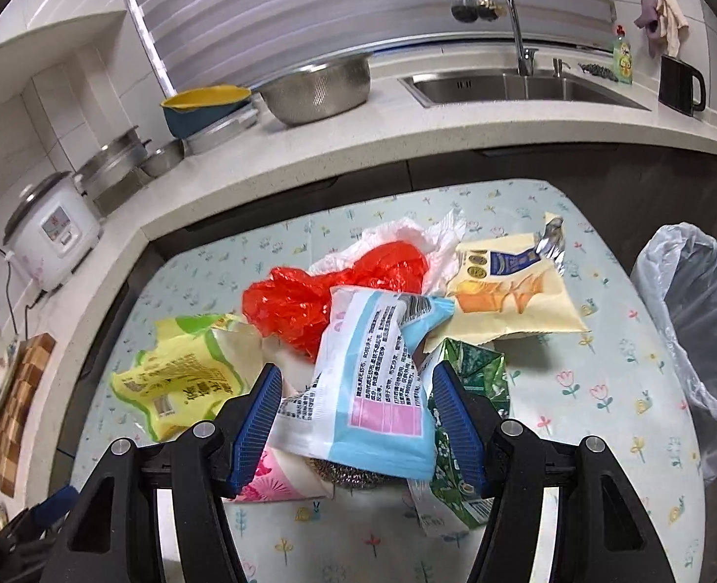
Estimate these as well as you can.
Q: The scourer near [350, 475] is how far from the red bag near [316, 298]? I need it in meters. Answer in JSON.
A: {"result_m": 0.123}
Q: The cream snack bag near [512, 298] or the L-shaped counter near [355, 145]: which one is farther away from the camera? Answer in JSON.
A: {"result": "L-shaped counter"}
Q: Check whether the distance from the camera to the colander near [316, 91] exceeds 0.2 metres. Answer in JSON.
A: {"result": true}
Q: Quick one: the scourer near [350, 475] or the yellow-green wrapper near [183, 376], which is farther out from the camera? Answer in JSON.
A: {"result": "yellow-green wrapper"}
Q: How much farther from the camera is the red bag near [316, 298] than pixel [500, 330]? I need it in meters. Answer in JSON.
A: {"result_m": 0.047}
Q: what depth is the sink near [517, 86] at
I need it in meters. Answer in JSON.
A: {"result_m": 0.657}
